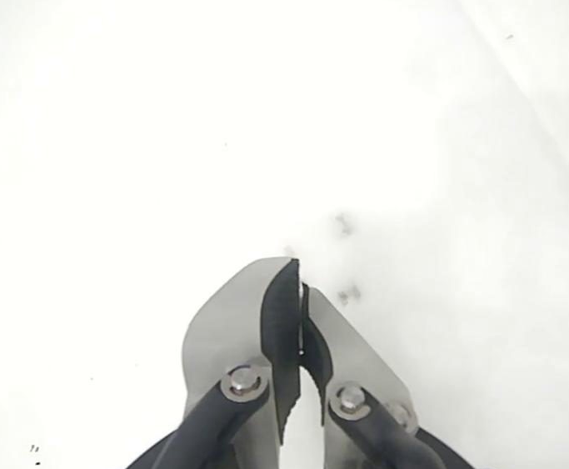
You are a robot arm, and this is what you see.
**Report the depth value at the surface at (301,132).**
0.177 m from the camera.

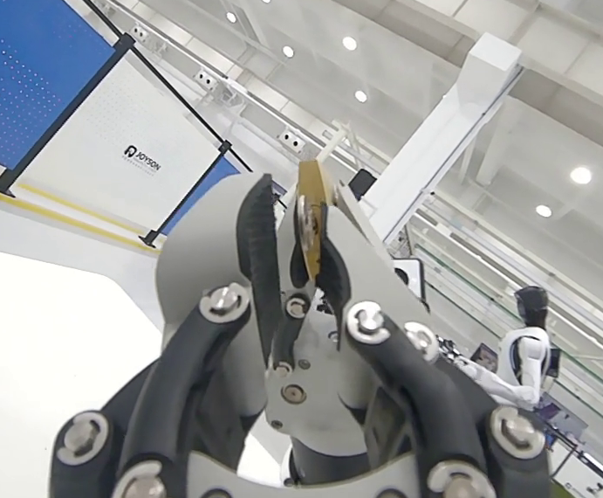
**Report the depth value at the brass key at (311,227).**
0.142 m from the camera.

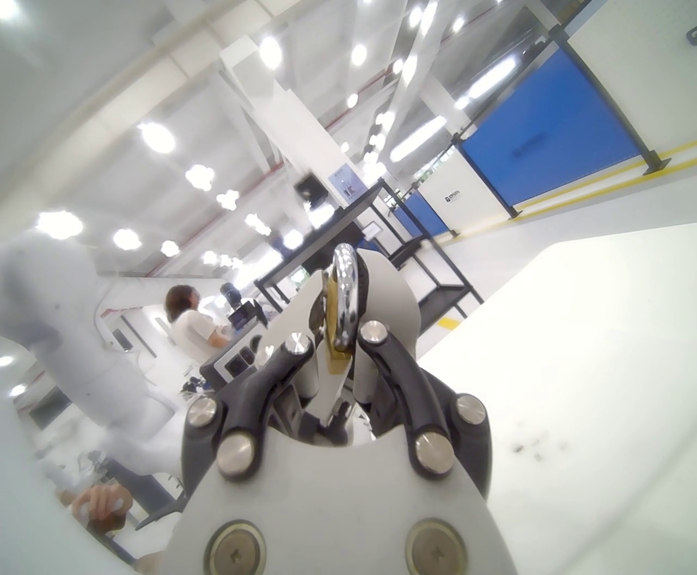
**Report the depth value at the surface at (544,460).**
0.248 m from the camera.

